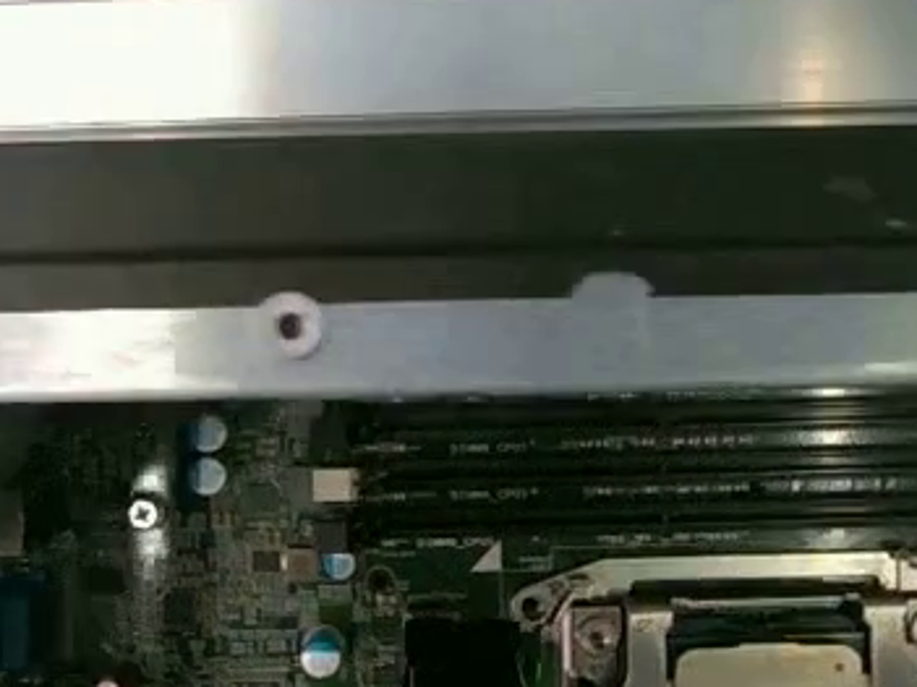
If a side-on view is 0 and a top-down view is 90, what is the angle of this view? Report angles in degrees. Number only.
85
